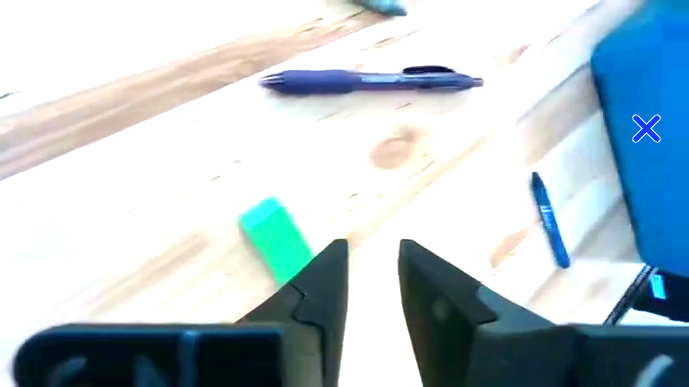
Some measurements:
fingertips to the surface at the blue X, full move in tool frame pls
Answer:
That's 23.7 cm to the right, 1.1 cm up and 19.2 cm forward.
